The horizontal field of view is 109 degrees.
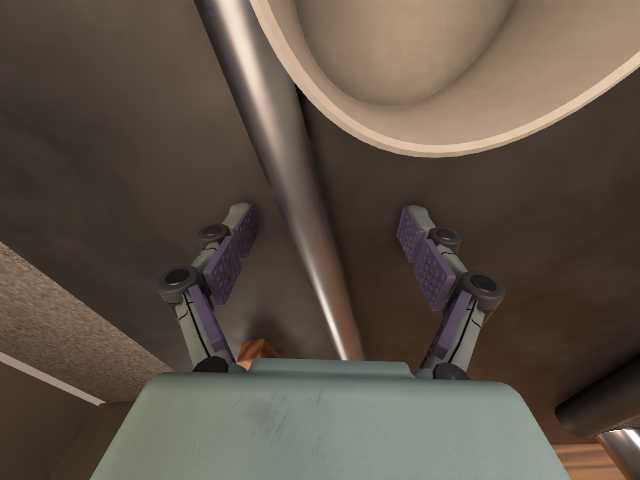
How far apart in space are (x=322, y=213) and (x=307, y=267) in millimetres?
36

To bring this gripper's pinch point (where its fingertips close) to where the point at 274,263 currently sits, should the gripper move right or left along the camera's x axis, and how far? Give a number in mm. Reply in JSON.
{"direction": "left", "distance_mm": 39}

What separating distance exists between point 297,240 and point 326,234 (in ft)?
0.054

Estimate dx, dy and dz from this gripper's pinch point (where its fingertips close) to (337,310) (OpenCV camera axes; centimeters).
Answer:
(0.8, 5.8, 2.1)

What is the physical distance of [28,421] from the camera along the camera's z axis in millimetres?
2276

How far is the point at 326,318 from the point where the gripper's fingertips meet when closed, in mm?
73

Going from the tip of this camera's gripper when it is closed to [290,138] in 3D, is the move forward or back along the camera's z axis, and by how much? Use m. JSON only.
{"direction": "back", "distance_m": 0.045}

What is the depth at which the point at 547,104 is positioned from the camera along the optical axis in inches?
2.12

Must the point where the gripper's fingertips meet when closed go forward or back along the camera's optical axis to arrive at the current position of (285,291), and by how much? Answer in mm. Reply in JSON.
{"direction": "forward", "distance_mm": 48}

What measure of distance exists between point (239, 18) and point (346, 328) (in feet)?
0.584

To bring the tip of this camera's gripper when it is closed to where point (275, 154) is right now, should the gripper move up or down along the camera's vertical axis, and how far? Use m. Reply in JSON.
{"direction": "up", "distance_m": 0.028}

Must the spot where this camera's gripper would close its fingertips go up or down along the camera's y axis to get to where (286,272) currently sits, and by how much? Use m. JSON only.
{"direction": "down", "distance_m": 0.034}

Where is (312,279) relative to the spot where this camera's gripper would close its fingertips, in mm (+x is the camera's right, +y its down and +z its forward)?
(-9, 34, 4)

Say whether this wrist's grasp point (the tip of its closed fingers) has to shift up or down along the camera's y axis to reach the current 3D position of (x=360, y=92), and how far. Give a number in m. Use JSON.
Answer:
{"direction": "up", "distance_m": 0.056}

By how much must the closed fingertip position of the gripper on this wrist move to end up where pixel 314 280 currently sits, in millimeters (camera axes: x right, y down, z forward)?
(-8, 34, 4)

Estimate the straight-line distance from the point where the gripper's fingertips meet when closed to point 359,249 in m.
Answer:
0.034

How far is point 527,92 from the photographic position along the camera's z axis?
0.061 m

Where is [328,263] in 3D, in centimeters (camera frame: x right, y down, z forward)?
(0.5, 1.4, 13.6)

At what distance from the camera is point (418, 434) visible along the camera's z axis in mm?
39

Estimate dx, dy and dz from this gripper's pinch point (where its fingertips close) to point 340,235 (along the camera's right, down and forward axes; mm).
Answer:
(9, 6, 13)
